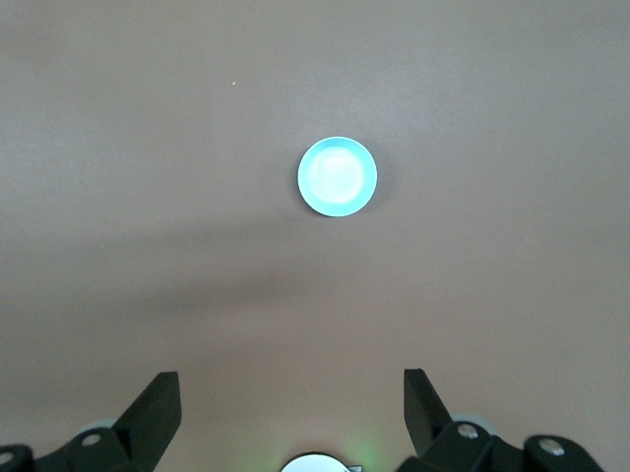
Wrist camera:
**Question:** Estimate depth: the point at <566, 187>. No need to be exact.
**Answer:** The depth is 63 centimetres.

**Question:** Estimate depth: the point at <449, 374>. No need to be exact.
**Answer:** The depth is 69 centimetres.

**Question:** Estimate depth: the point at <67, 119>. No need to be exact.
**Answer:** The depth is 60 centimetres.

**Question:** Estimate depth: the point at <345, 189>. No need to be exact.
**Answer:** The depth is 61 centimetres.

**Question:** Estimate depth: the point at <317, 450>. No need to be exact.
**Answer:** The depth is 72 centimetres.

**Question:** Estimate depth: the point at <374, 409>. No need to be exact.
**Answer:** The depth is 70 centimetres.

**Question:** I want to know how far the point at <151, 326> is from the camera. No need to be exact.
**Answer:** It's 66 centimetres away.

